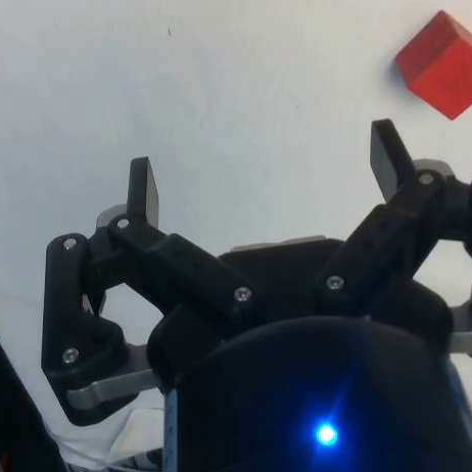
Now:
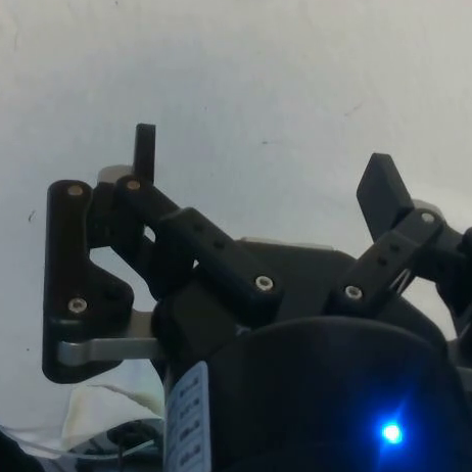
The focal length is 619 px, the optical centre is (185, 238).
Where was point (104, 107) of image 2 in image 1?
[255, 181]
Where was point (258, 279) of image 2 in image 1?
moved
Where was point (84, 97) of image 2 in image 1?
[241, 171]
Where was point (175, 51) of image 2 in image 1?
[331, 148]
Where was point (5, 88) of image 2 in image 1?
[178, 155]
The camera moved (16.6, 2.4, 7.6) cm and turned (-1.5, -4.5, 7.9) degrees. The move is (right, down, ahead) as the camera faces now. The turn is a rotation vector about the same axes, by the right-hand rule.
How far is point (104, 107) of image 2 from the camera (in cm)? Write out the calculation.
In image 1: (255, 181)
Lens distortion: small
Corrected for the turn = (255, 181) rotated by (1.5, 4.5, -7.9) degrees = (295, 151)
Shift in x = 295 - 104 = 191 px
Pixels from centre = 295 - 185 = 110 px
Depth = (focal length · move right - pixels from centre · move ahead) / shift = (619 · 16.6 - 110 · 7.6) / 191 = (10275.4 - 836) / 191 = 9439.4 / 191 = 49.4 cm
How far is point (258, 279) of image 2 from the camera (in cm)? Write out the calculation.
In image 1: it moved, so can't triangulate
Depth by eye ≈ 14.0 cm
